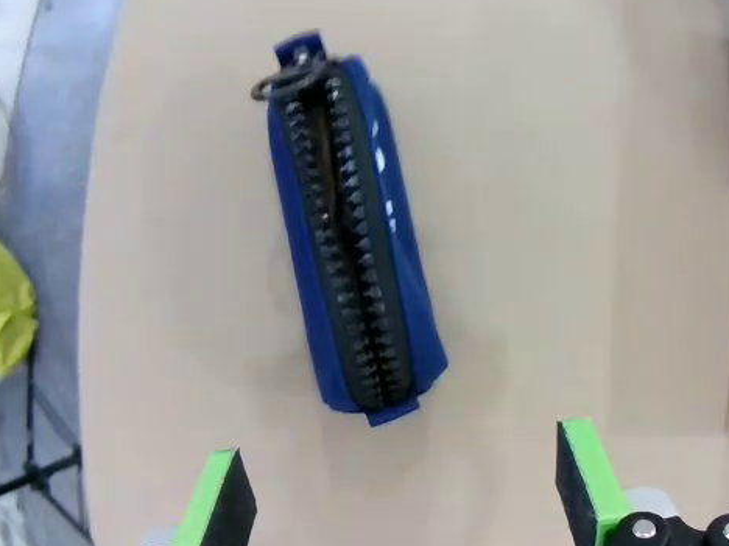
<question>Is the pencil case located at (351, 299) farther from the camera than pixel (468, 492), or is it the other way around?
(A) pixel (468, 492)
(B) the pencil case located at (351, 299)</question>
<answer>(A)</answer>
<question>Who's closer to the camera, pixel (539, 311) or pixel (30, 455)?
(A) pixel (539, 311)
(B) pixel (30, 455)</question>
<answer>(A)</answer>
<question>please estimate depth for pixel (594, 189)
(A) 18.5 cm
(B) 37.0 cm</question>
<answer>(B)</answer>
